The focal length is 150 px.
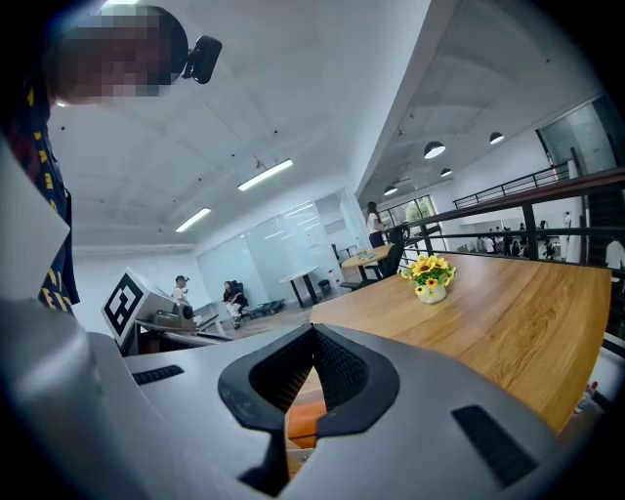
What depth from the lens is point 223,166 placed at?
270.5 cm

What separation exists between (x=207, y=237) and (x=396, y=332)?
4.960m

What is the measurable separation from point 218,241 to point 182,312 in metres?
4.550

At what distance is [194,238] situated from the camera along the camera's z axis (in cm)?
394.0

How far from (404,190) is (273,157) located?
177.54 inches

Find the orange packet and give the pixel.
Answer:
(304,426)

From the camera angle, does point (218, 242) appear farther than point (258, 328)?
Yes

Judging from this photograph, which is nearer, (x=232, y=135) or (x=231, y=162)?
(x=232, y=135)

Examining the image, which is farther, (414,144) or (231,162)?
(414,144)

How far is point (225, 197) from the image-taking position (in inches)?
141.37

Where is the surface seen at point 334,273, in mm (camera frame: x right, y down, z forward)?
(497, 542, 3482)

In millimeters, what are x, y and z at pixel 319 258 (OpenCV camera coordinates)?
(149, 170, 3559)

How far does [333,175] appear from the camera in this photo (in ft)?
11.035

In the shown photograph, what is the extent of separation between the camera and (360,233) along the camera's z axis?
11.371ft

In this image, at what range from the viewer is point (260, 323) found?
297.3cm

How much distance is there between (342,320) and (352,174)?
3.285 metres

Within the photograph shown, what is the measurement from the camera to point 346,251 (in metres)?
4.042

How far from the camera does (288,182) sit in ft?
11.471
